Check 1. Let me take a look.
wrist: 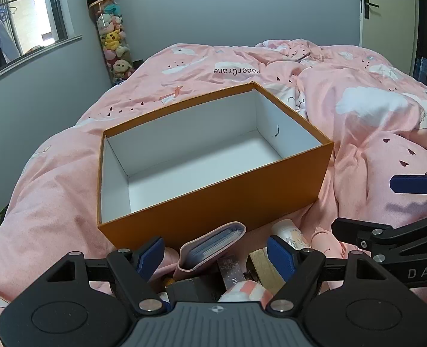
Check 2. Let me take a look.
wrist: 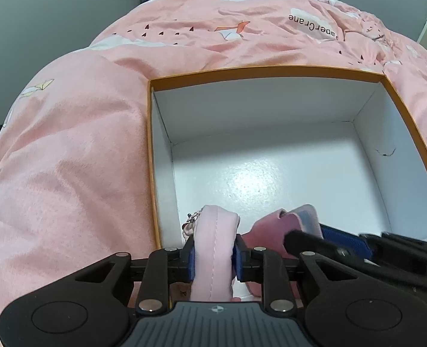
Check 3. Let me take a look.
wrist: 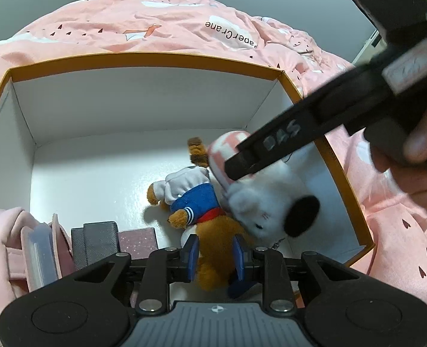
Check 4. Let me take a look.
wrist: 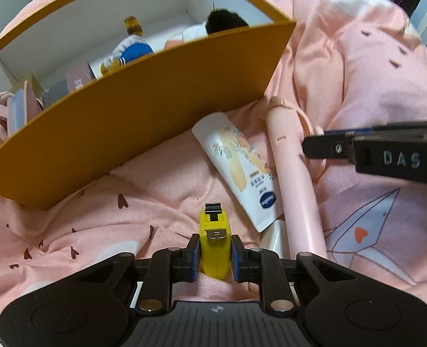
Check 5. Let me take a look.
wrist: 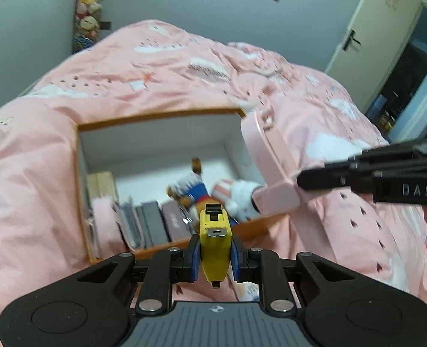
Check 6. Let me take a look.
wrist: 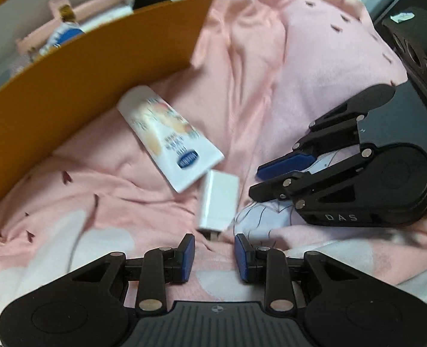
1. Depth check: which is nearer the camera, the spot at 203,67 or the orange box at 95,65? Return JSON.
{"estimate": "orange box at 95,65"}
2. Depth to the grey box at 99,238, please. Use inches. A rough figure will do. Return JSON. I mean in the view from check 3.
{"estimate_in": 5}
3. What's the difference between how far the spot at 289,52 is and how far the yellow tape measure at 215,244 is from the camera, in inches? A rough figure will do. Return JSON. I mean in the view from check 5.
{"estimate_in": 71}
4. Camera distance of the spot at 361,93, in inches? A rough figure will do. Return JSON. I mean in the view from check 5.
{"estimate_in": 81}
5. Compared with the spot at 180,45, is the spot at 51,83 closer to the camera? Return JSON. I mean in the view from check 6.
{"estimate": true}
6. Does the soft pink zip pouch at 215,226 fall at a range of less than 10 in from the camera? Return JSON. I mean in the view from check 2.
{"estimate": true}
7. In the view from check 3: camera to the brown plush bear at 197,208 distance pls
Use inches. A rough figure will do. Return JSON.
{"estimate_in": 7}
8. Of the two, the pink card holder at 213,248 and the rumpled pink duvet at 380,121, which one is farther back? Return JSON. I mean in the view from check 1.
{"estimate": "rumpled pink duvet"}
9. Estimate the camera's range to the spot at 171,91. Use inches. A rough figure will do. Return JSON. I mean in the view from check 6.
{"estimate_in": 9}
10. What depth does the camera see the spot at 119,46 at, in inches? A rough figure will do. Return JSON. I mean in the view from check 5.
{"estimate_in": 30}
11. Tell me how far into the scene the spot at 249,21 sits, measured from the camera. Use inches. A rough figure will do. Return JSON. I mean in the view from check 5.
{"estimate_in": 69}
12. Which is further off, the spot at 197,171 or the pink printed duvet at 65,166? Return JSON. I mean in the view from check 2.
{"estimate": "spot at 197,171"}
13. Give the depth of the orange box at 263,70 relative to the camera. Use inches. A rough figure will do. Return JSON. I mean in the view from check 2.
{"estimate_in": 8}
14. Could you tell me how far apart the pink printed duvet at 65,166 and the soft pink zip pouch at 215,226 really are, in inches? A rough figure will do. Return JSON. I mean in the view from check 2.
{"estimate_in": 5}
